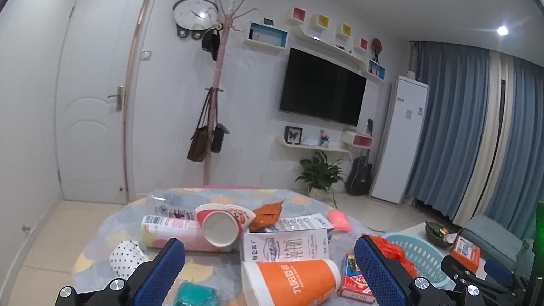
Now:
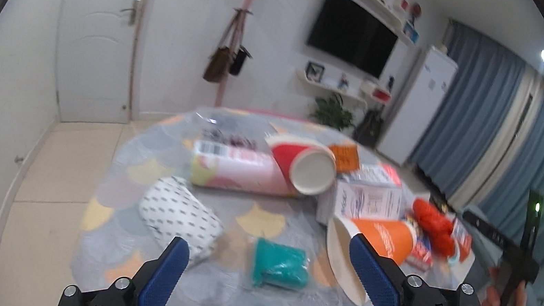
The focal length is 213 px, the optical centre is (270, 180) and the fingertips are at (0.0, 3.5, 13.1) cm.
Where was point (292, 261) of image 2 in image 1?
[202, 296]
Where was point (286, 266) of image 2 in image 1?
[195, 299]
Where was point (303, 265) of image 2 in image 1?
[210, 299]
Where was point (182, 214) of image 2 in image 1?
[131, 263]
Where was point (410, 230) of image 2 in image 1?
[330, 267]
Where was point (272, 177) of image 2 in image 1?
[196, 237]
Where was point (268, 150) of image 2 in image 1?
[196, 217]
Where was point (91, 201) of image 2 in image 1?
[80, 255]
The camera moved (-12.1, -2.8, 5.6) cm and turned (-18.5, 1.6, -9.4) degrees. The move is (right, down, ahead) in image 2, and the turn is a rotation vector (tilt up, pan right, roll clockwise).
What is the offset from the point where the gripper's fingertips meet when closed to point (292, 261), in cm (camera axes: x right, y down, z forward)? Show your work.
In image 1: (202, 296)
Lens distortion: too large to triangulate
Depth ~ 18.2 cm
Right of the camera ~ 2.0 cm
Down from the camera ~ 7.3 cm
From the fingertips = (right, down, depth) - fingertips = (2.0, 7.3, 18.2) - (0.0, 3.5, 13.1) = (2.0, 3.8, 5.1) cm
Between the fingers? no
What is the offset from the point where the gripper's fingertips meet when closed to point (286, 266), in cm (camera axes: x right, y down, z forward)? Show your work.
In image 1: (195, 299)
Lens distortion: too large to triangulate
Depth ~ 17.8 cm
Right of the camera ~ 1.4 cm
Down from the camera ~ 7.6 cm
From the fingertips = (right, down, depth) - fingertips = (1.4, 7.6, 17.8) - (0.0, 3.5, 13.1) = (1.4, 4.1, 4.7) cm
Between the fingers? no
